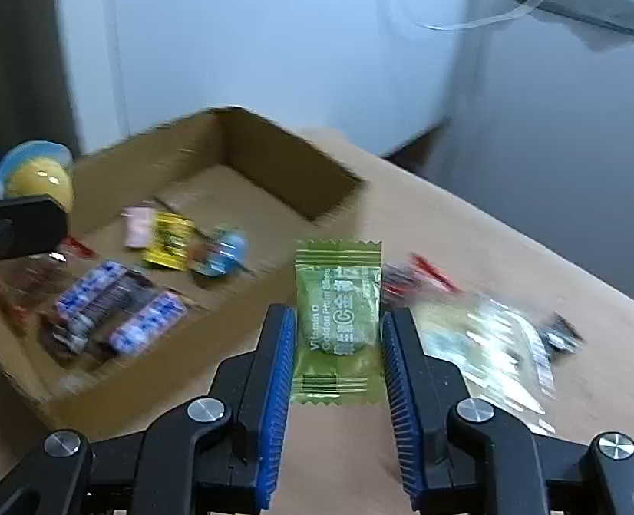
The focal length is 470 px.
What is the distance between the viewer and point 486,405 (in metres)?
0.081

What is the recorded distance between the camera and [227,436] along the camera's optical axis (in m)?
0.078

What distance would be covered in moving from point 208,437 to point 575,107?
76.3cm

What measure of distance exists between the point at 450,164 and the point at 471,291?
599 mm

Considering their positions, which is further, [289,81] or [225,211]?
[289,81]

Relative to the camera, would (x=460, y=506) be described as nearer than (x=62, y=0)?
Yes

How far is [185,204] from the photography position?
37.6 cm

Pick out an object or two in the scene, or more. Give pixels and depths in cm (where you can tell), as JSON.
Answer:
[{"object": "clear snack bag", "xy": [491, 351]}, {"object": "green candy packet", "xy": [338, 315], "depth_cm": 12.4}]

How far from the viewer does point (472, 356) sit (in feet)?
0.844

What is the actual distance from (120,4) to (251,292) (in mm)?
216

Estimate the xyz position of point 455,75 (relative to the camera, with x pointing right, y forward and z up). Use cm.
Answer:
(23.8, 74.5, 30.8)

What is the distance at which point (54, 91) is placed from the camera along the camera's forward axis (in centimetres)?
30.4

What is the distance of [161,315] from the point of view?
273 millimetres

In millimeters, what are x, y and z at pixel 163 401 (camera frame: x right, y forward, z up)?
(-88, 256, -85)

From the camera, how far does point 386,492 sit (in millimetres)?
230

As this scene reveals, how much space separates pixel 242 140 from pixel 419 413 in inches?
13.70

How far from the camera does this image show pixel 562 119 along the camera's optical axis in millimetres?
674

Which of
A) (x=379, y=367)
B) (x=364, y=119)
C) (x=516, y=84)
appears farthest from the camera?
(x=516, y=84)
